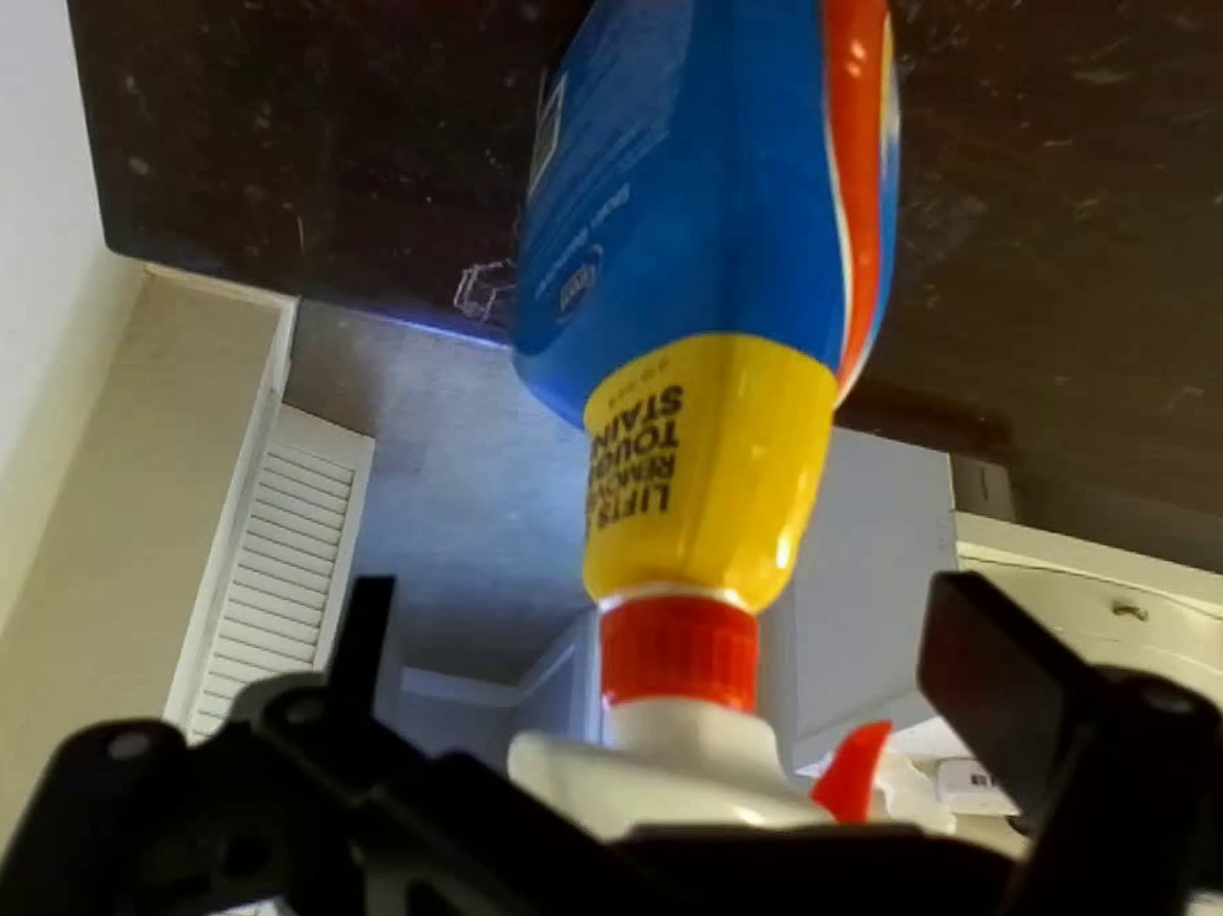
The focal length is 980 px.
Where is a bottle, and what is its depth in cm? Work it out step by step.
Position in the image: (710, 209)
Edges: (529, 384), (833, 412)
Apparent size = sqrt((833 - 529)^2 + (412 - 384)^2) = 305 px
Actual size ≈ 7.8 cm
Depth = focal length * actual size / apparent size = 980 * 7.8 / 305 = 25.1 cm
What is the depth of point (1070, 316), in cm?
40.5
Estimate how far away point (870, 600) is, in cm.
121.3
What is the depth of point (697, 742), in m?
0.215
